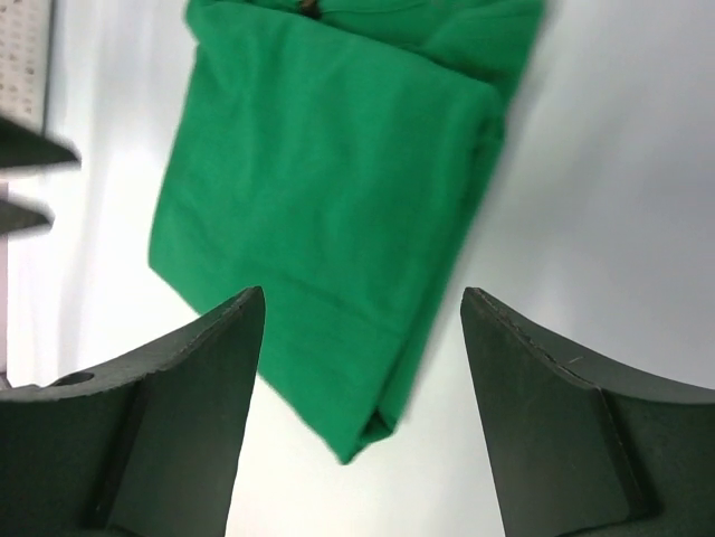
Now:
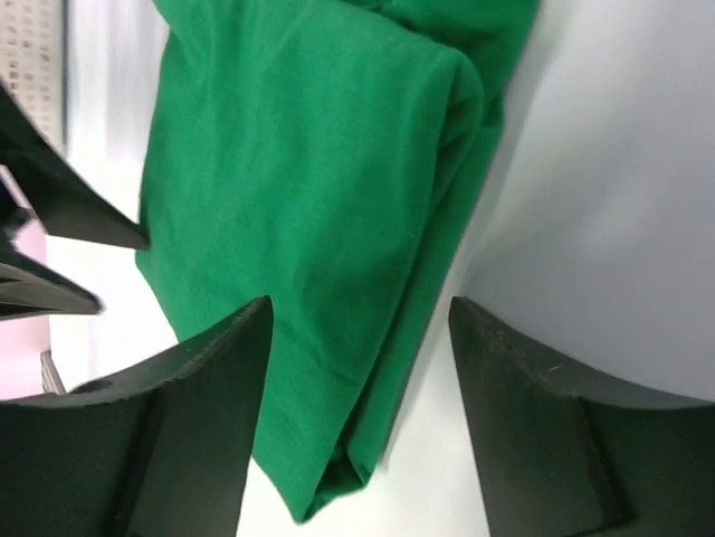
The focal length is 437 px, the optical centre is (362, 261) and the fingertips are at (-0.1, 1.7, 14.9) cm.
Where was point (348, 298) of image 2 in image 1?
[394, 270]
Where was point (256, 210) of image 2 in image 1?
[302, 204]
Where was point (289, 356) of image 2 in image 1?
[338, 322]
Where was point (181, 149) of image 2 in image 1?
[210, 157]
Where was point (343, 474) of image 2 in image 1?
[374, 424]
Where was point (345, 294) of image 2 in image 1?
[391, 267]
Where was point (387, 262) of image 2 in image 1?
[427, 239]
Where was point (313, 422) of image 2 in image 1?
[365, 370]
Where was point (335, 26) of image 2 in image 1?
[380, 61]
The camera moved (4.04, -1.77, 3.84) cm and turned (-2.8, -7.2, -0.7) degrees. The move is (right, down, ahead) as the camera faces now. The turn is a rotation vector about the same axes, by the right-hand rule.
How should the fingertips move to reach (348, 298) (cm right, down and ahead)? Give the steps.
Same point in image 1: (394, 270)
Lens distortion: small
With the camera's turn undone = (394, 270) rotated by (2.8, 7.2, 0.7) degrees = (450, 249)
Shift in x = 450 - 348 = 102 px
Pixels from centre = 450 - 362 = 88 px
Depth = (focal length × move right - pixels from centre × move ahead) / shift = (437 × 4.04 - 88 × 3.84) / 102 = (1765.48 - 337.92) / 102 = 1427.56 / 102 = 14.0 cm
Right of the camera = (x - centre x) × depth / focal length = (348 - 362) × 14.0 / 437 = -0.4 cm
Down from the camera = (y - centre y) × depth / focal length = (298 - 261) × 14.0 / 437 = 1.2 cm
Offset = (right, down, depth) - fingertips = (-0.4, 1.2, 14.0) - (-0.1, 1.7, 14.9) = (-0.3, -0.5, -0.9) cm
If I closed now, would that point be between the fingertips? maybe
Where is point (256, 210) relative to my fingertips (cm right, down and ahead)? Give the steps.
Same point in image 1: (302, 204)
Lens distortion: small
With the camera's turn undone = (302, 204) rotated by (2.8, 7.2, 0.7) degrees = (358, 182)
Shift in x = 358 - 256 = 102 px
Pixels from centre = 358 - 362 = -4 px
Depth = (focal length × move right - pixels from centre × move ahead) / shift = (437 × 4.04 - (-4) × 3.84) / 102 = (1765.48 - (-15.36)) / 102 = 1780.84 / 102 = 17.5 cm
Right of the camera = (x - centre x) × depth / focal length = (256 - 362) × 17.5 / 437 = -4.2 cm
Down from the camera = (y - centre y) × depth / focal length = (210 - 261) × 17.5 / 437 = -2.0 cm
Offset = (right, down, depth) - fingertips = (-4.2, -2.0, 17.5) - (-0.1, 1.7, 14.9) = (-4.1, -3.7, 2.6) cm
If I closed now, would that point be between the fingertips? no
